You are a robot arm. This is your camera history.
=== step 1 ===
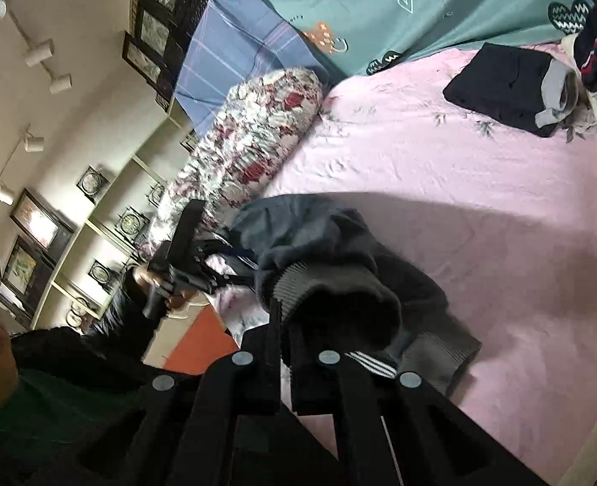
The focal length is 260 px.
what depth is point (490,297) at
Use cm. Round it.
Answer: 19 centimetres
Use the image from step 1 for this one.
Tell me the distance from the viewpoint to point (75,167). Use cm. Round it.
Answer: 190 centimetres
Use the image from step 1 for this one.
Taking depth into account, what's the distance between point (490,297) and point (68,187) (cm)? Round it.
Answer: 320 centimetres
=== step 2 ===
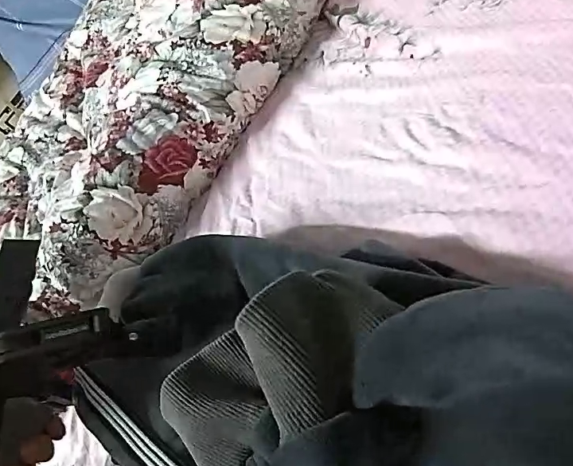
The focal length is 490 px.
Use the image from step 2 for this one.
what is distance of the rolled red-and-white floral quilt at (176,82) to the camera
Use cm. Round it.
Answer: 55 centimetres
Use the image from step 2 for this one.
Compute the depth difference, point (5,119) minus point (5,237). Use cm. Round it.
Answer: 162 centimetres
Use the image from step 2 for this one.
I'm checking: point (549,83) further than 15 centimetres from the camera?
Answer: yes
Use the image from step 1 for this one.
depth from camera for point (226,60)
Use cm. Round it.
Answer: 99 centimetres
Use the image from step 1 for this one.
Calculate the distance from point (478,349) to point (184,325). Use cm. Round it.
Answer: 263 centimetres
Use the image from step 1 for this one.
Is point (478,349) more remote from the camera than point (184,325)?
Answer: no
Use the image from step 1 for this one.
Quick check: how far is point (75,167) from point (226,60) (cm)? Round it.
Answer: 221 centimetres
